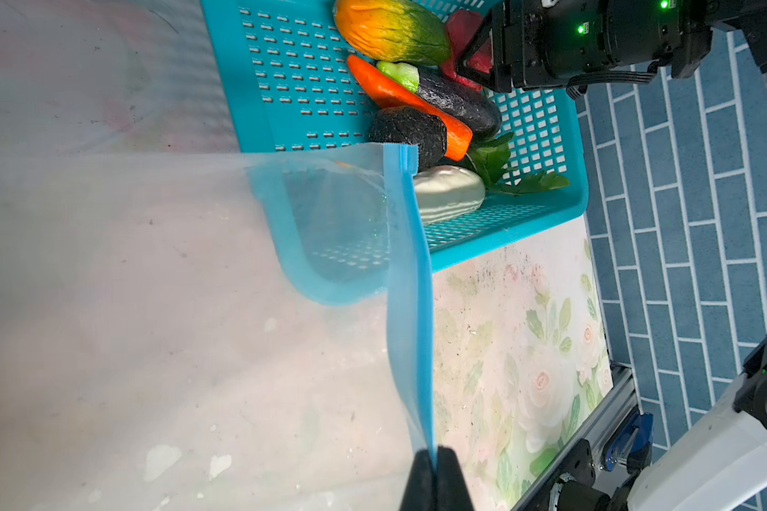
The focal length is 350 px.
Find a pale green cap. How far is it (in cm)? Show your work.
Position in the image: (401, 76)
Opposite edges: (387, 62), (419, 83)
Apparent size = √((419 - 387)² + (83 - 62)²) = 38 px
Physical size ≈ 3.3 cm
Depth = focal length · physical size / apparent size = 350 · 3.3 / 38 = 30.4 cm
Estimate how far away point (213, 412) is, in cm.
24.8
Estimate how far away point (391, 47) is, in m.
0.311
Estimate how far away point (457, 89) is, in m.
0.356
